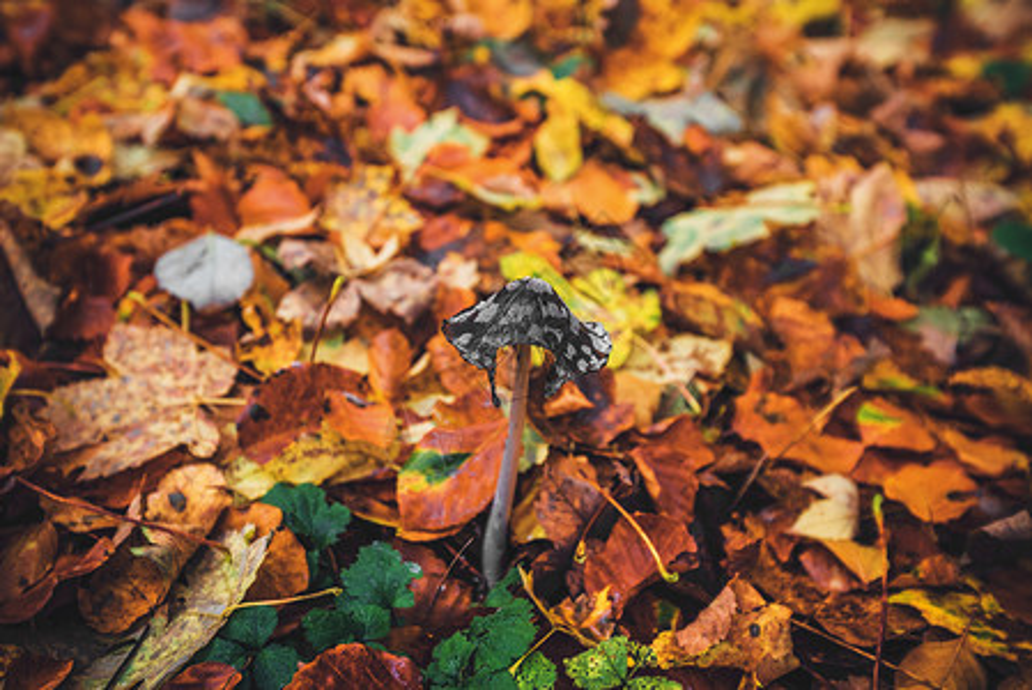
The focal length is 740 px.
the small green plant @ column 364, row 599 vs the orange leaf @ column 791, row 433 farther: orange leaf
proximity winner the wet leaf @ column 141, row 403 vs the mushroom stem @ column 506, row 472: mushroom stem
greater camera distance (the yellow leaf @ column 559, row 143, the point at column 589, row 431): yellow leaf @ column 559, row 143
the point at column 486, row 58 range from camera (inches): 18.7
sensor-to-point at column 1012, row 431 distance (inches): 14.2
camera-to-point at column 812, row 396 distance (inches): 14.1
